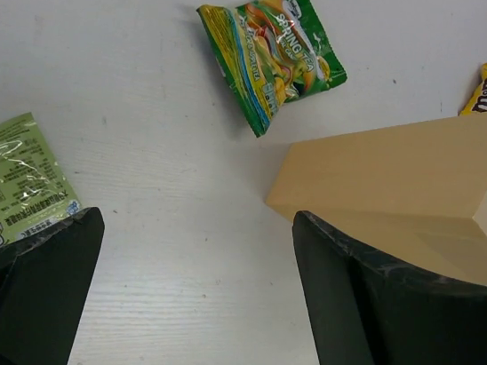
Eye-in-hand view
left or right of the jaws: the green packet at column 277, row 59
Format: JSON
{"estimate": "right"}
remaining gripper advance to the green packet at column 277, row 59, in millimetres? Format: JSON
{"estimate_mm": 245}
